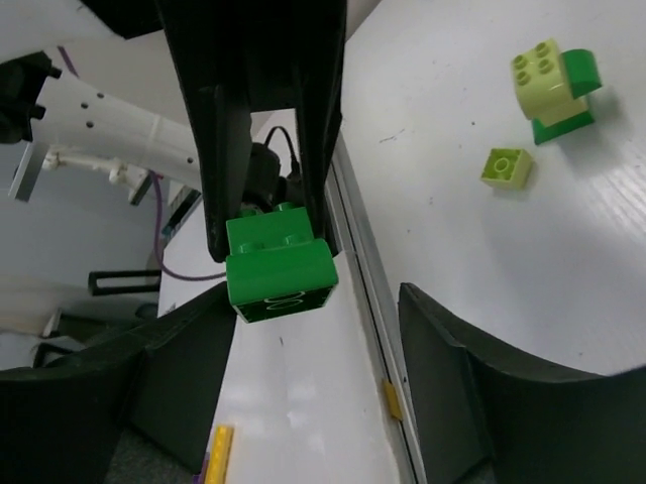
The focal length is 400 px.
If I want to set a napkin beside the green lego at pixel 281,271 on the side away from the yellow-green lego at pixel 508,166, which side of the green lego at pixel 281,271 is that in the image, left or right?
left

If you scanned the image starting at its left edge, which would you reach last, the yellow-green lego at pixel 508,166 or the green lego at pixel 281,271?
the yellow-green lego

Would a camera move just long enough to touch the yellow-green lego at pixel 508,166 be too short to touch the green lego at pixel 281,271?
no

